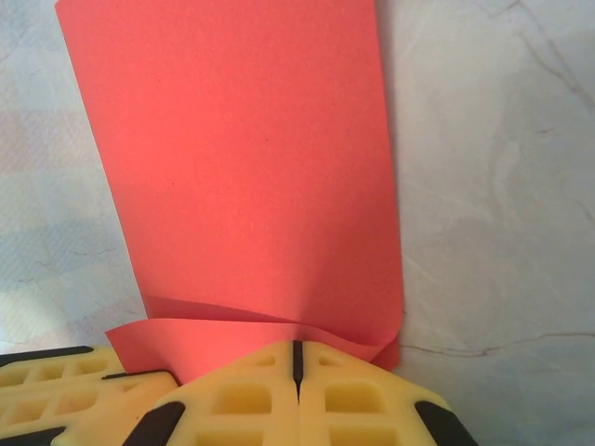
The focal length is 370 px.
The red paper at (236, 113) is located 64 mm from the end effector's fingertips.
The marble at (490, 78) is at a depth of 57 mm.
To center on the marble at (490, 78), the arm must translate right.
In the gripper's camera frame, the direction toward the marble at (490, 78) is up.
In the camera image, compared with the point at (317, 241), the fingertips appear lower.
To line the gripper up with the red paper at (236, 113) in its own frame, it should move 15 mm to the left and 58 mm up.
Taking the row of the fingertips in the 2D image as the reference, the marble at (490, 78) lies above it.
